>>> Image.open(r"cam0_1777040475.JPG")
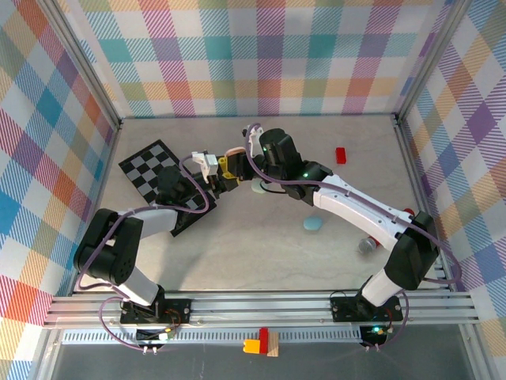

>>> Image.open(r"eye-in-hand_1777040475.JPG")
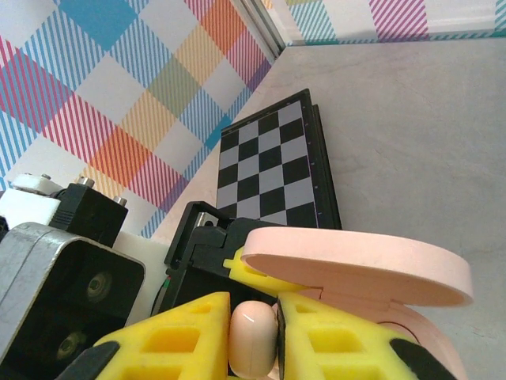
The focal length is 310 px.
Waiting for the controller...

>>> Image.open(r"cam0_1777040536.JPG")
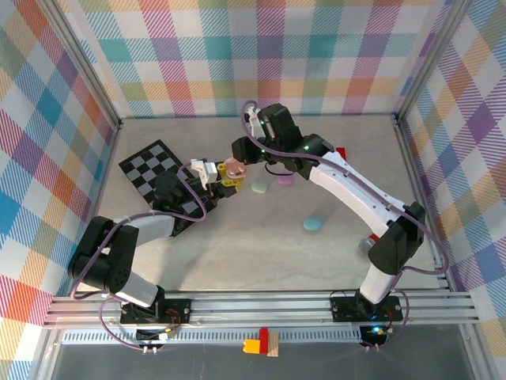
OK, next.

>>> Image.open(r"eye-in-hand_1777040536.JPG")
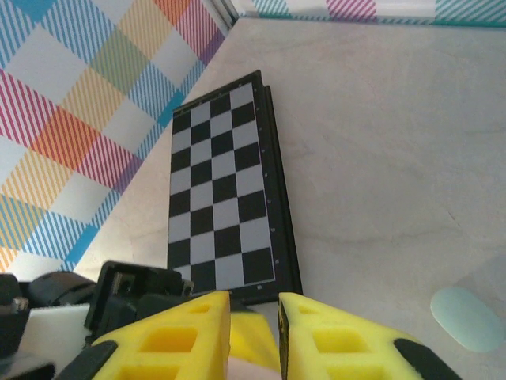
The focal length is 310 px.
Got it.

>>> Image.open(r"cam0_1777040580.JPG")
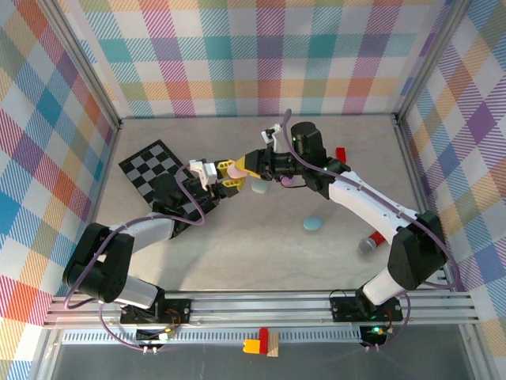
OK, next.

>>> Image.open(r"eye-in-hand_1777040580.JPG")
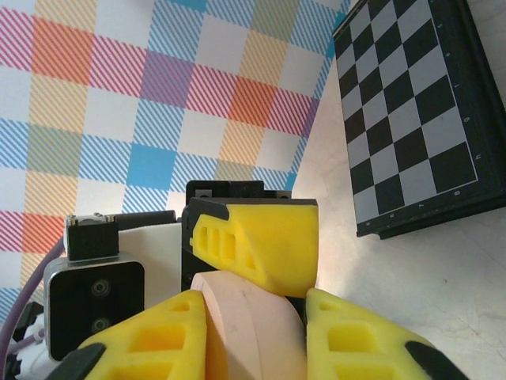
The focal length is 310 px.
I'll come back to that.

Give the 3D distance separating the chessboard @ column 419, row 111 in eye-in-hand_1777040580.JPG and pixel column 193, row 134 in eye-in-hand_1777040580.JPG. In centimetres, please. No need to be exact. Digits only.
42
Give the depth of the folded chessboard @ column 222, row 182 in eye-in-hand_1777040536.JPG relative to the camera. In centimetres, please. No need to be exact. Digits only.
45
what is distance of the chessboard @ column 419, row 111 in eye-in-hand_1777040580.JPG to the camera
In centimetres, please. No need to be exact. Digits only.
34
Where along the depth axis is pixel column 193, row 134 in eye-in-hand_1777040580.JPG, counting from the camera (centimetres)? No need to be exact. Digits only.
63
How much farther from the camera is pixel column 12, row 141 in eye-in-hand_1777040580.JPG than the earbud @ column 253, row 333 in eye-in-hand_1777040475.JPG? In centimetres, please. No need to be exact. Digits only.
47
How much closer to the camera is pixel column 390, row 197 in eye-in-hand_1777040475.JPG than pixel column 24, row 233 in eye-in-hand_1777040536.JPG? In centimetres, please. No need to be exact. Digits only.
17
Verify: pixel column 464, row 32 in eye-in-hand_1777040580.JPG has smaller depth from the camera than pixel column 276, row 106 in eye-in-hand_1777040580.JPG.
Yes
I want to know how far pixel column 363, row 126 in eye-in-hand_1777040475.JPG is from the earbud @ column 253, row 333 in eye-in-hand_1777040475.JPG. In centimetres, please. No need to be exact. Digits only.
45
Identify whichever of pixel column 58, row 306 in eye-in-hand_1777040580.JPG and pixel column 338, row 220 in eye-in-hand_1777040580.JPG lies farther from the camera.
pixel column 338, row 220 in eye-in-hand_1777040580.JPG
